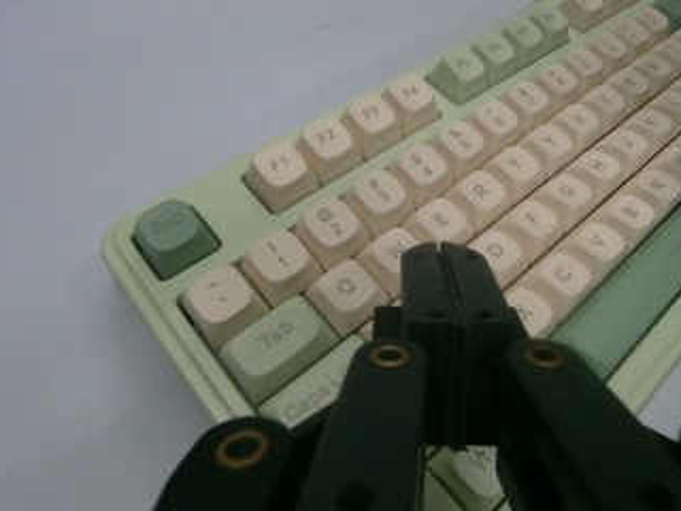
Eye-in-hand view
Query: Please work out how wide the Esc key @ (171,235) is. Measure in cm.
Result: 1.9 cm
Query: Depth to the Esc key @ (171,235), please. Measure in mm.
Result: 129 mm
